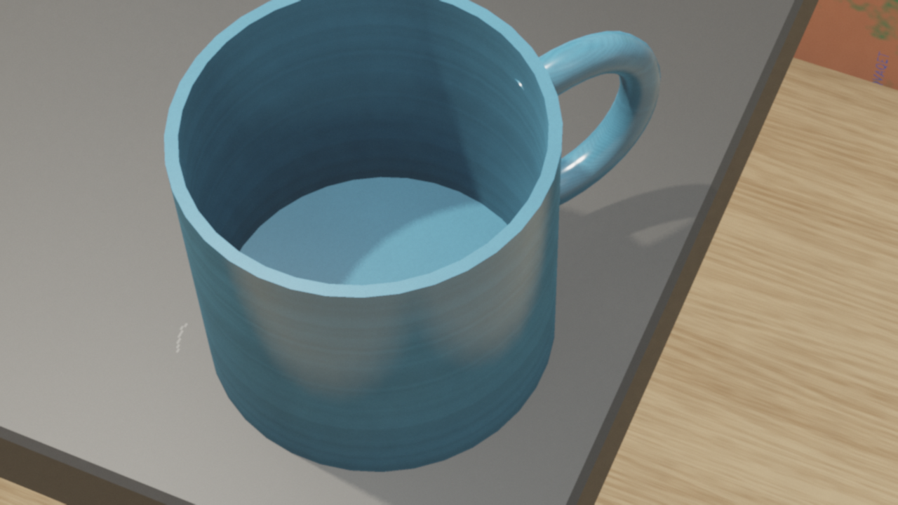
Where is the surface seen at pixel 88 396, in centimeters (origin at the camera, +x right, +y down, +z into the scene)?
(-8.8, 3.5, 48.8)

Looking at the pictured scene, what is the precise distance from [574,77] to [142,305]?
12.8 cm

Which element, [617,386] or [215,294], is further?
[617,386]

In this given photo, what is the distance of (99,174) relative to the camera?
52.6 centimetres

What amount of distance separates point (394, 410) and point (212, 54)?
3.55 inches

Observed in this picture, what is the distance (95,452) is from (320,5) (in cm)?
12.1

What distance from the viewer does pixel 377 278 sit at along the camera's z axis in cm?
50.1

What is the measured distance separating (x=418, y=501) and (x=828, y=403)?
34.92 inches

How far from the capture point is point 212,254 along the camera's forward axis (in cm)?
42.1

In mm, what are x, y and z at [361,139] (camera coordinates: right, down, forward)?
(-22, -29, 504)

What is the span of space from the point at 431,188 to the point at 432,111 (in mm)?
30

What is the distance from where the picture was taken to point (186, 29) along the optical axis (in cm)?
55.3

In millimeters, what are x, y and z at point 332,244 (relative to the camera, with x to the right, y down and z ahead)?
(-30, -2, 507)

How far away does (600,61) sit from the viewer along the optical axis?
458mm

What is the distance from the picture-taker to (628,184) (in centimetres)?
52.0

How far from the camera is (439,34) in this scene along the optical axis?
46.5 cm

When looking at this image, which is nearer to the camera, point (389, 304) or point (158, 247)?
point (389, 304)

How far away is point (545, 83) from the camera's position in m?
0.440

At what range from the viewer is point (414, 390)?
445 millimetres

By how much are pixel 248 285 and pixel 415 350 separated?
39 mm
